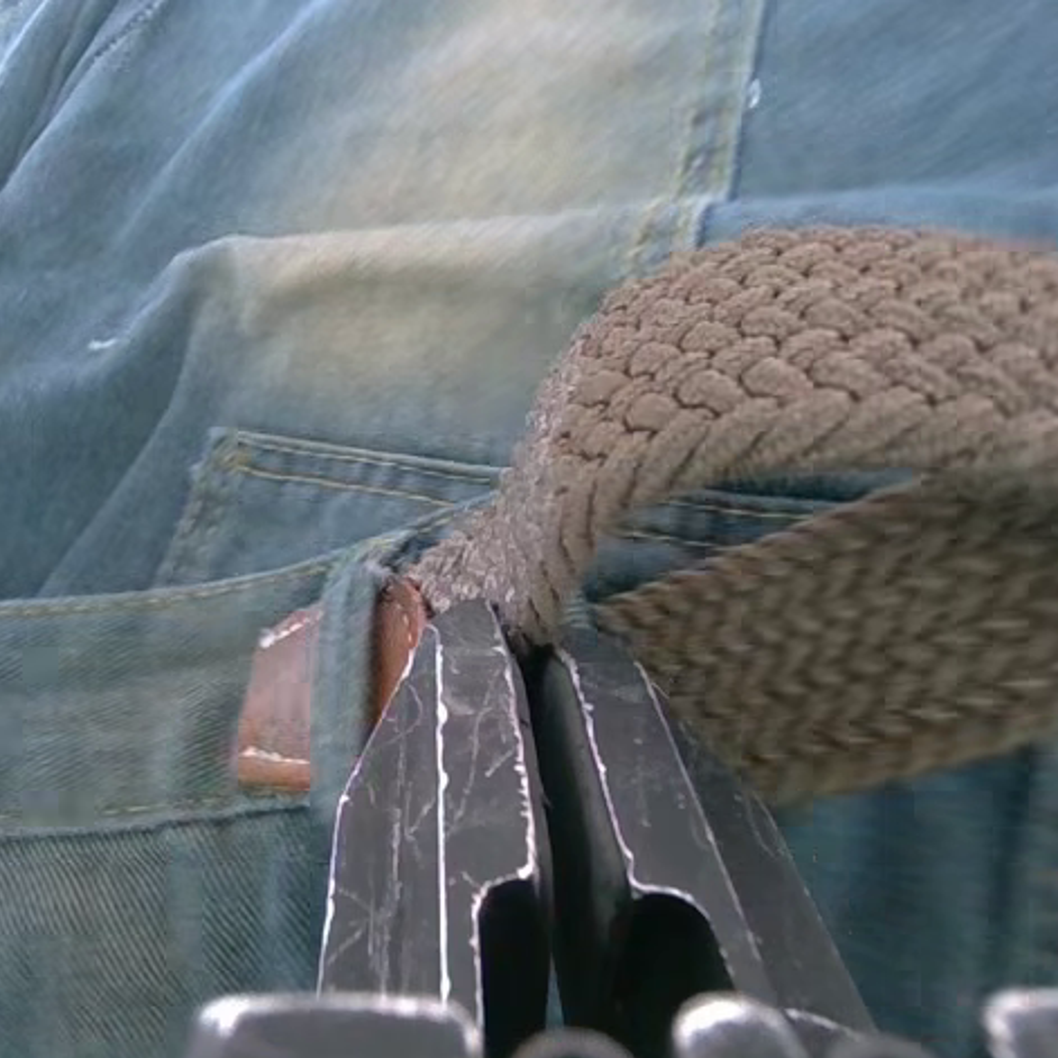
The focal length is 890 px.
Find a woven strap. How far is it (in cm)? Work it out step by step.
Position in the image: (971, 612)
Endpoints: (792, 232), (792, 798)
Apparent span = 798 - 232 = 566 px
Actual span ~ 5.9 cm
Distance = focal length * actual span / apparent span = 890 * 5.9 / 566 = 9.3 cm
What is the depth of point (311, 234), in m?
0.190
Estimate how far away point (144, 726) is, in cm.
15.0
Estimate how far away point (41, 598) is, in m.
0.178
